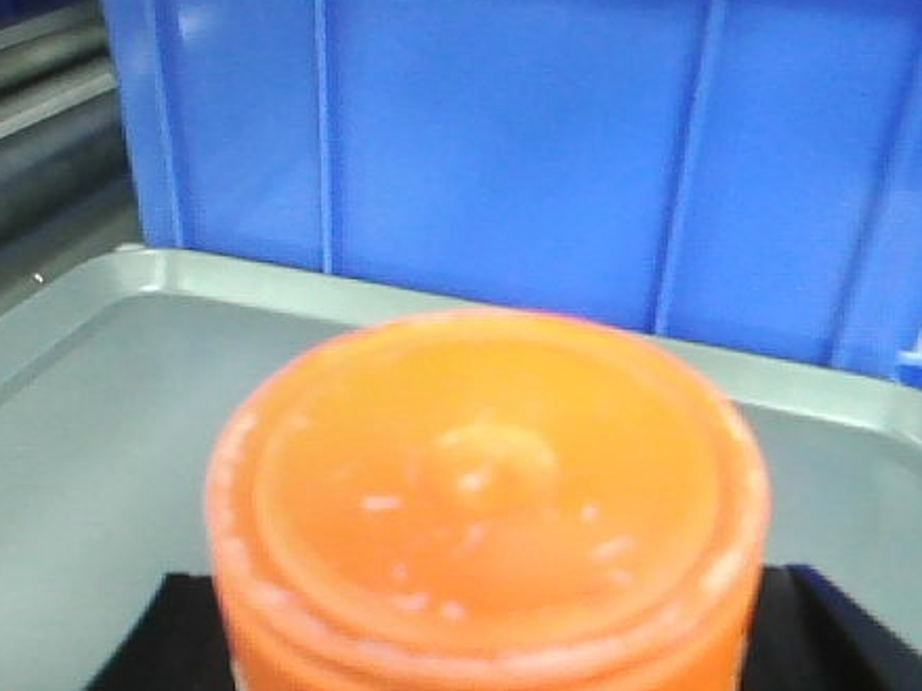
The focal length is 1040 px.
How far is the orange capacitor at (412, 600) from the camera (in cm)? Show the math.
True size ≈ 4.0 cm
Endpoints: (217, 600), (755, 600)
Apparent size = 755 - 217 = 538 px
Depth = focal length · true size / apparent size = 1040 · 4.0 / 538 = 7.7 cm
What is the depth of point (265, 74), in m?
0.404
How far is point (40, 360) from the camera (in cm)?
39.0
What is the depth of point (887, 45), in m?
0.338
